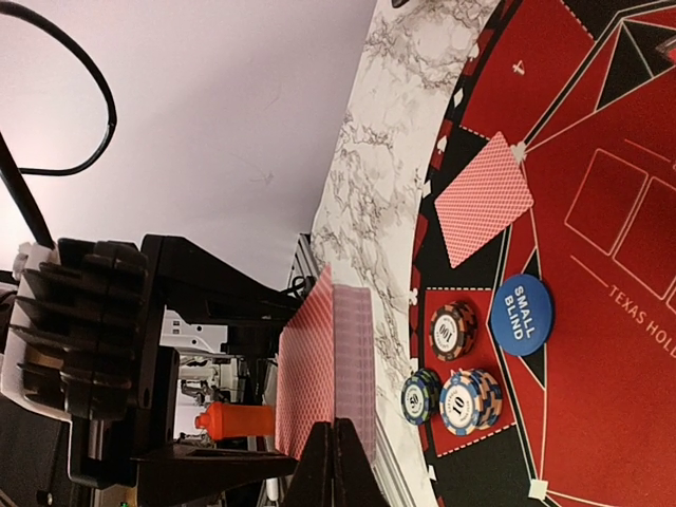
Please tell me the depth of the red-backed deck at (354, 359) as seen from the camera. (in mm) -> Around 112 millimeters.
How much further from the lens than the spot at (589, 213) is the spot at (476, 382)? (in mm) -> About 45 millimeters.
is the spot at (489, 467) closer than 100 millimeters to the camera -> No.
